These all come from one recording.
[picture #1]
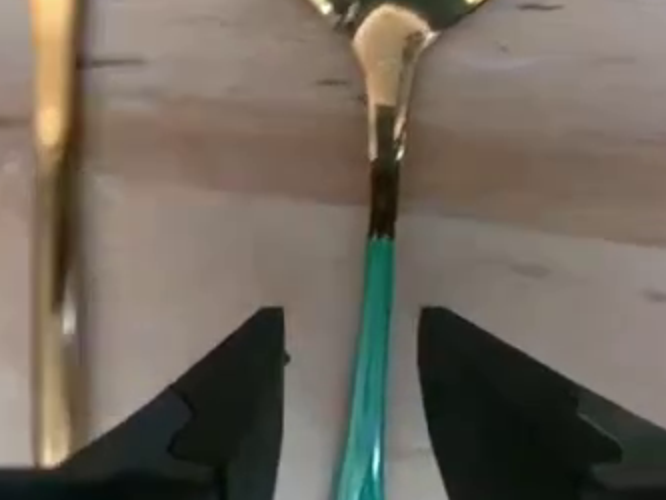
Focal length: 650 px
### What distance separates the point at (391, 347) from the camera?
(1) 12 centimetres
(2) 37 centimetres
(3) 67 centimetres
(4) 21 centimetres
1

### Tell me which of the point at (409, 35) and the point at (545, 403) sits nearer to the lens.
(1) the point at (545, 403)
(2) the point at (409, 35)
1

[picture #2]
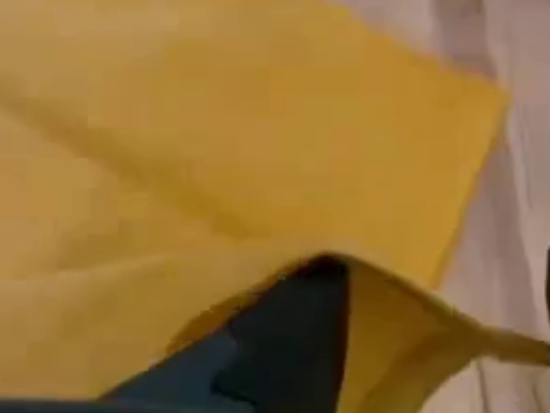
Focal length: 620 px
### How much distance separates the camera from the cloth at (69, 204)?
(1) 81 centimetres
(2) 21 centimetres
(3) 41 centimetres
2

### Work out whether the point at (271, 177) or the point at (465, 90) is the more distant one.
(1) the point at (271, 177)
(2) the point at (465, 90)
2

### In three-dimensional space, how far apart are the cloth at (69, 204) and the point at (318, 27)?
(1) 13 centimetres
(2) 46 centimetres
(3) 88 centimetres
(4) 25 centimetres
1

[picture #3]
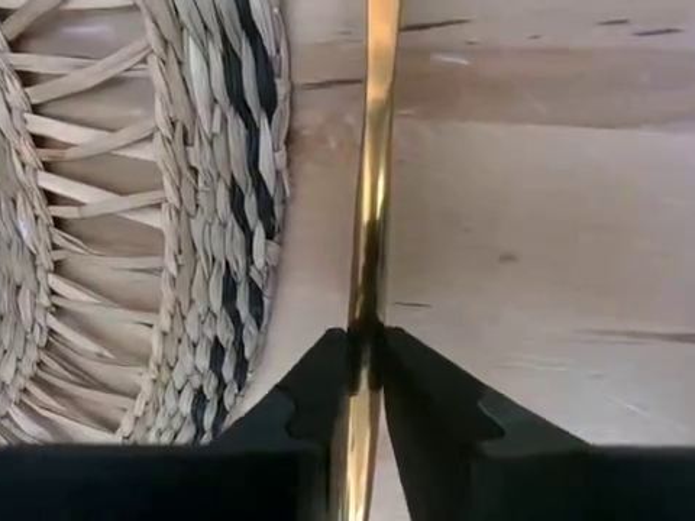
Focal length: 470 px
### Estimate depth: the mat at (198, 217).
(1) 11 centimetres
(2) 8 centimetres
1

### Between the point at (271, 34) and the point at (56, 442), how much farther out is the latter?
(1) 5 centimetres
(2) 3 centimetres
1

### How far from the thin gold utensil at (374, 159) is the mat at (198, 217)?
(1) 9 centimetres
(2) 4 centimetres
2

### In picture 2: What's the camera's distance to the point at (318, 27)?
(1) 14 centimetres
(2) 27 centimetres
2

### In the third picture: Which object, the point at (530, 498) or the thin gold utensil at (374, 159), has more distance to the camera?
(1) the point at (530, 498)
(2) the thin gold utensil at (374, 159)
2

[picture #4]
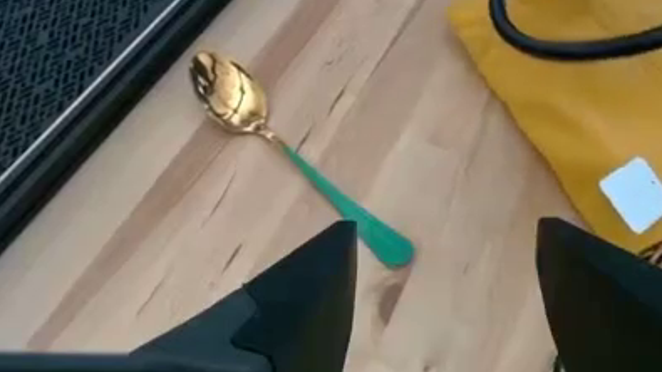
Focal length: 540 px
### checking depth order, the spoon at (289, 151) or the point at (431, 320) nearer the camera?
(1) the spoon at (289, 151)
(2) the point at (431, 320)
2

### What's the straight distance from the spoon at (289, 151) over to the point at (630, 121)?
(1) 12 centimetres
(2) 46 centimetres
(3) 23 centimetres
3

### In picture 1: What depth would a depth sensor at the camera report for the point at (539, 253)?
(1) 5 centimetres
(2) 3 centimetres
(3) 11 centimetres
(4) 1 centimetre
3

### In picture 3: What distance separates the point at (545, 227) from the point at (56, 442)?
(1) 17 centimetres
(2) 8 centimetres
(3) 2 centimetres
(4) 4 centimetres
1

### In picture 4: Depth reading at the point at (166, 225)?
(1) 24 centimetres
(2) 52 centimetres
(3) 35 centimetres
3

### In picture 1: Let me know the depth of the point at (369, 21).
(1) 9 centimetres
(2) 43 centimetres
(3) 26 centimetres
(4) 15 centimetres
1

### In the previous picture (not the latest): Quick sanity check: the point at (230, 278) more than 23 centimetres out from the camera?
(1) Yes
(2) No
2

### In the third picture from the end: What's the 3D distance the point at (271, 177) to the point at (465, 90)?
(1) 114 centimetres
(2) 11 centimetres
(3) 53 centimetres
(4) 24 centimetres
2

